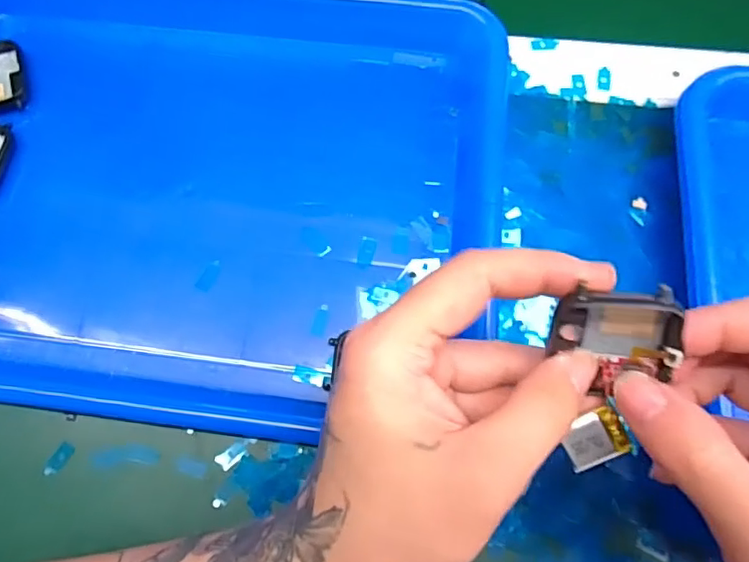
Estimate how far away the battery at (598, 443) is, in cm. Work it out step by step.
Opposite edges: (566, 453), (626, 427)
True size ≈ 2.3 cm
Apparent size = √((626 − 566)² + (453 − 427)²) = 65 px
Focal length ≈ 560 px
Distance = focal length × true size ÷ apparent size = 560 × 2.3 ÷ 65 = 19.8 cm
